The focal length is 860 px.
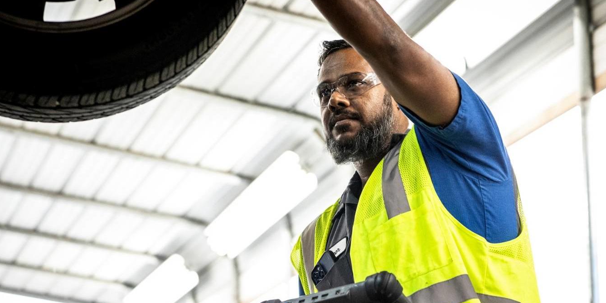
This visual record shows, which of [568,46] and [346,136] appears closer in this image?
[346,136]

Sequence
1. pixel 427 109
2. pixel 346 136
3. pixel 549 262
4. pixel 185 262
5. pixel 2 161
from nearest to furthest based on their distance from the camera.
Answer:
pixel 427 109
pixel 346 136
pixel 549 262
pixel 2 161
pixel 185 262

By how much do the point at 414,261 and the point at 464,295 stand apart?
0.16 m

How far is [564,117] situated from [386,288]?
4313 mm

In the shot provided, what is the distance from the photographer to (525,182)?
5812 mm

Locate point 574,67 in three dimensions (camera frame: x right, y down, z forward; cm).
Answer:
(177, -55, 558)

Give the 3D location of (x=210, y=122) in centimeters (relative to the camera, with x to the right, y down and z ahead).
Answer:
(-89, -27, 826)

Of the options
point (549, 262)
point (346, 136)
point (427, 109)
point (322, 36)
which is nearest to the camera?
point (427, 109)

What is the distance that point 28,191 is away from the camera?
9.41 meters

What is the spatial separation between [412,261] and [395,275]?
7 cm

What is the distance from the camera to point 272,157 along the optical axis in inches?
341

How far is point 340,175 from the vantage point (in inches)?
324

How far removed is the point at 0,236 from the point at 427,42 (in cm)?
650

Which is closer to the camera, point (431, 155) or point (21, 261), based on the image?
point (431, 155)

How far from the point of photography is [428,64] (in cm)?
210

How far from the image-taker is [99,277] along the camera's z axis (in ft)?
37.9

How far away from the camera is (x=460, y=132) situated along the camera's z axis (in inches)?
83.3

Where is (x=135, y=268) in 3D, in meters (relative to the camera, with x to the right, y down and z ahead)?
(-2.21, 1.54, 11.29)

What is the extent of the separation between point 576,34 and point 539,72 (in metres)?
0.43

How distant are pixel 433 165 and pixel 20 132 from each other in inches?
267

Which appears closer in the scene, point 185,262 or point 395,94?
point 395,94

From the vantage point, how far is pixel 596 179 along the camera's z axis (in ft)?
16.7

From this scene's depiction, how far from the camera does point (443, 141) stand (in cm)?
216
